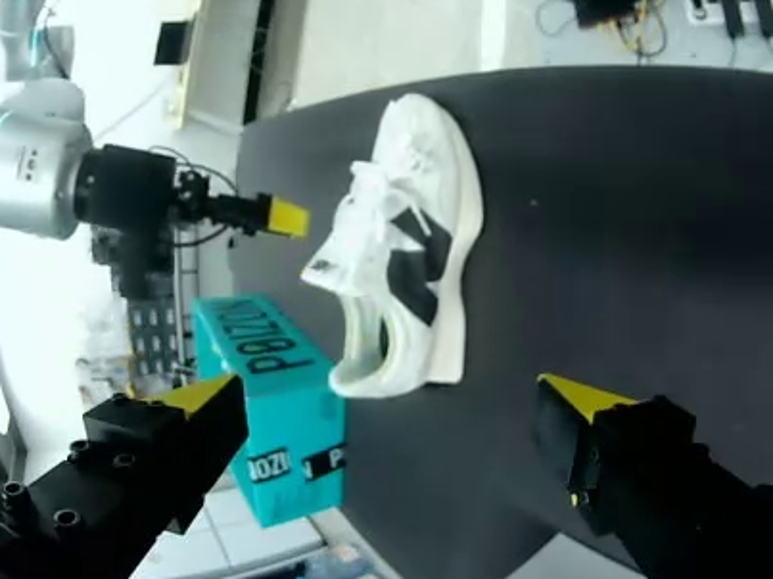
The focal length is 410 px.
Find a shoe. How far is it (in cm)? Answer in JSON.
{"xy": [409, 221], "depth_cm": 34.8}
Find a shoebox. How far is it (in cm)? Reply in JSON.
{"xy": [288, 464], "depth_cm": 52.2}
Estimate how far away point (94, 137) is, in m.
2.42
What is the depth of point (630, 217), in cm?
25.0
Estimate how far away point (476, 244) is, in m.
0.37
